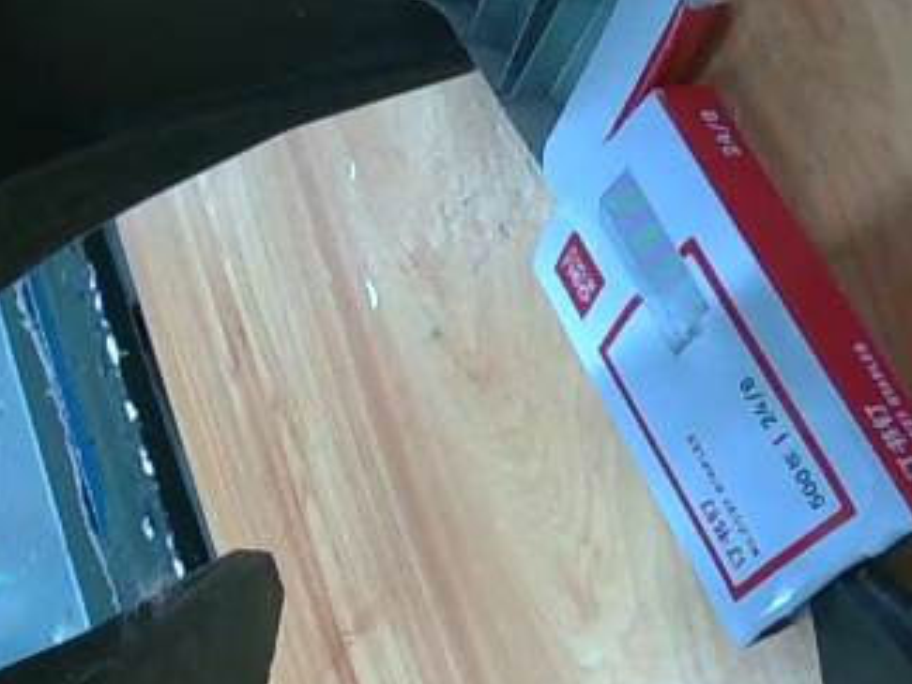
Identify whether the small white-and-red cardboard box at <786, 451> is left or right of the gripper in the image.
Right.
